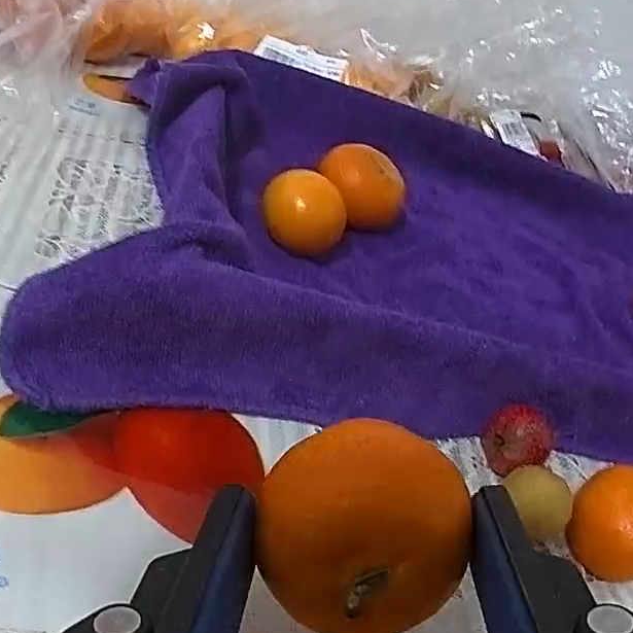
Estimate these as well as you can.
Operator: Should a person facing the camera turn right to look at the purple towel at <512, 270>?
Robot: no
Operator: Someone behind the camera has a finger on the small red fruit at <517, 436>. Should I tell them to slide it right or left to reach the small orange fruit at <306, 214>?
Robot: left
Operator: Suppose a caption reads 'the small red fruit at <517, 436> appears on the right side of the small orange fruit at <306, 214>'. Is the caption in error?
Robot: no
